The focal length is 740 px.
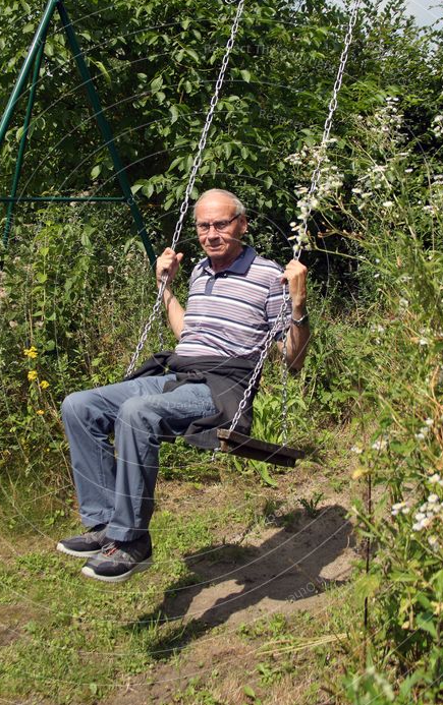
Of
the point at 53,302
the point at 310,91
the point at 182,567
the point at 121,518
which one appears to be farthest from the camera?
the point at 310,91

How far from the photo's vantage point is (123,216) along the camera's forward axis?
17.2 ft

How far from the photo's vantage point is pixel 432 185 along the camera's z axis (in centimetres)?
269

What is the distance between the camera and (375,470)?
1961 millimetres

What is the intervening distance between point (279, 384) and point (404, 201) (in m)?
2.14

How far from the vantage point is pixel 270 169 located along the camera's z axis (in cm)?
468

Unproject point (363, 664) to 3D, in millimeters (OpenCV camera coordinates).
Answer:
(393, 868, 2084)

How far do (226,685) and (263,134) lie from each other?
3041 millimetres

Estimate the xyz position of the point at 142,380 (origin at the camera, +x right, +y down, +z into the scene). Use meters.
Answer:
(-0.33, 0.12, 3.05)

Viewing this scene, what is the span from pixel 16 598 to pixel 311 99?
3.47 m

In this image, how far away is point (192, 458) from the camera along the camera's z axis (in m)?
4.12

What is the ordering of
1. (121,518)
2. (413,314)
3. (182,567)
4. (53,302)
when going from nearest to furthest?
(413,314), (121,518), (182,567), (53,302)

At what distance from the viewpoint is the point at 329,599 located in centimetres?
288

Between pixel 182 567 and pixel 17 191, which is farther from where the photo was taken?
pixel 17 191

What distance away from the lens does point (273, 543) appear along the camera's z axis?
136 inches

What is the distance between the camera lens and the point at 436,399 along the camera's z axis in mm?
1920

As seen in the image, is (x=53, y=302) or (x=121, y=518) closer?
(x=121, y=518)

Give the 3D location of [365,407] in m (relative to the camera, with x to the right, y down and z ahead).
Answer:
(0.79, 0.30, 4.08)

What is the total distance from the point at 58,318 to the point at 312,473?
1.63 m

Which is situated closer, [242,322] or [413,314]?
[413,314]

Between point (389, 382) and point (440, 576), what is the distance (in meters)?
0.77

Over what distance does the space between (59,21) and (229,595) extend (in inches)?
133

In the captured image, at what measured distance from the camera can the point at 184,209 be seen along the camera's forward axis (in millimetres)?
3320
